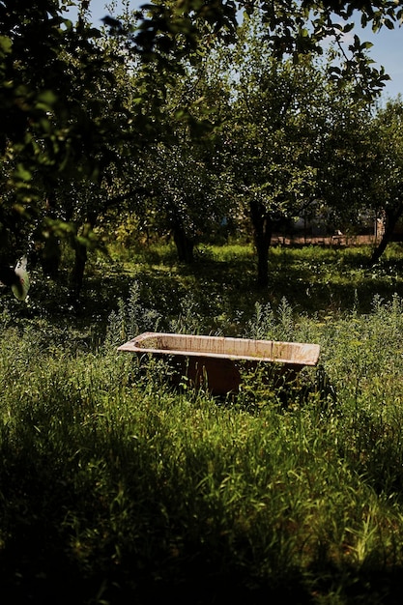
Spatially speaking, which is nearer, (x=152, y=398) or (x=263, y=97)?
(x=152, y=398)

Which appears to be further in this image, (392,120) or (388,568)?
(392,120)

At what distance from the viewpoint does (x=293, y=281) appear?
14336 mm

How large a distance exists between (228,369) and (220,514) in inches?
106

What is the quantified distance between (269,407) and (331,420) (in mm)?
468

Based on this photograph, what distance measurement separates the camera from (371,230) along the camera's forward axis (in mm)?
26000

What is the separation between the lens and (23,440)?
376 centimetres

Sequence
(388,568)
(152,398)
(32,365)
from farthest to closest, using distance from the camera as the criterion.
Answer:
(32,365), (152,398), (388,568)

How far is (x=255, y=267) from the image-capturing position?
1572 centimetres

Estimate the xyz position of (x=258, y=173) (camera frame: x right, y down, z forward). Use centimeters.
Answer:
(114, -259, 1238)

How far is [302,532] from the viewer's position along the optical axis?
2895 mm

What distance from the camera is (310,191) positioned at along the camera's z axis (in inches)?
530

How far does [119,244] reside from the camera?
17.0m

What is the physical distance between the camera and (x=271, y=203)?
12.0 m

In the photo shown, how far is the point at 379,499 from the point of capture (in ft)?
10.9

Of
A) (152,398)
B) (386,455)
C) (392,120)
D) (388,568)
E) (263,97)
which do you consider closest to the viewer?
(388,568)

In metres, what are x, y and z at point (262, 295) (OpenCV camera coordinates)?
(1.28, -0.15, 12.98)

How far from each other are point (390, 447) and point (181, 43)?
9.86 ft

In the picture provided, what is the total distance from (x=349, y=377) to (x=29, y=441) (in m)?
3.27

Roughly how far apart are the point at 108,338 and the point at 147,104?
12.1ft

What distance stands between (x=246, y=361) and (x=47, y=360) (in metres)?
2.04

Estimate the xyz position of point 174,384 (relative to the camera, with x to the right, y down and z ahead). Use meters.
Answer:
(-0.26, 0.77, 5.84)
